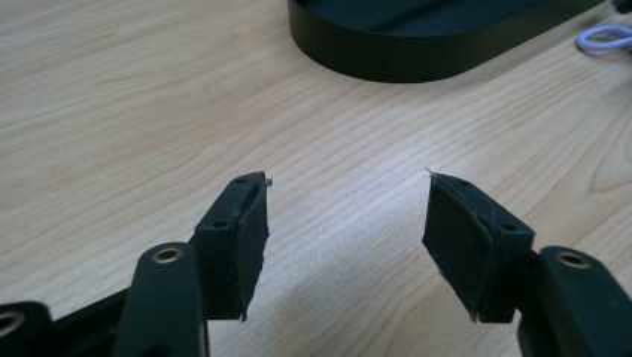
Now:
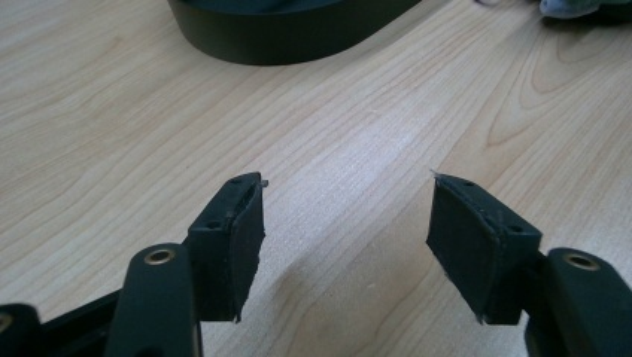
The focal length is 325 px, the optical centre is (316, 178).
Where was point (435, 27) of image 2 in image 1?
[538, 70]
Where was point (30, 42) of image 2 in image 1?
[158, 28]
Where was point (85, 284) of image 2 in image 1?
hidden
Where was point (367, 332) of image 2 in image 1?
[466, 344]
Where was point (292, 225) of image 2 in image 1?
[395, 231]
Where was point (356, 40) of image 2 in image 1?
[460, 71]
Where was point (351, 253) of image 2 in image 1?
hidden
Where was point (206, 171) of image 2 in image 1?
[314, 168]
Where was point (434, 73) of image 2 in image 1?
[536, 113]
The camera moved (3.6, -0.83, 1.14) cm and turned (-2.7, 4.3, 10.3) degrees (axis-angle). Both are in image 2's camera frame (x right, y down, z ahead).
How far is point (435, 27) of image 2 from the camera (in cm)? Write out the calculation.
Same point in image 1: (538, 70)
Lens distortion: small
Corrected for the turn = (538, 70) rotated by (2.7, -4.3, -10.3) degrees = (485, 23)
Parallax in x = 485 − 435 = 50 px
Pixels from centre = 485 − 316 = 169 px
Depth = (focal length × move right − pixels from centre × move ahead) / parallax = (325 × 3.6 − 169 × 1.14) / 50 = (1170 − 192.66) / 50 = 977.34 / 50 = 19.5 cm
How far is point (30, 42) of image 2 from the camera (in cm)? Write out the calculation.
Same point in image 1: (158, 28)
Lens distortion: small
Corrected for the turn = (158, 28) rotated by (2.7, -4.3, -10.3) degrees = (95, 37)
Parallax in x = 95 − 30 = 65 px
Pixels from centre = 95 − 316 = -221 px
Depth = (focal length × move right − pixels from centre × move ahead) / parallax = (325 × 3.6 − (-221) × 1.14) / 65 = (1170 − (-251.94)) / 65 = 1421.94 / 65 = 21.9 cm
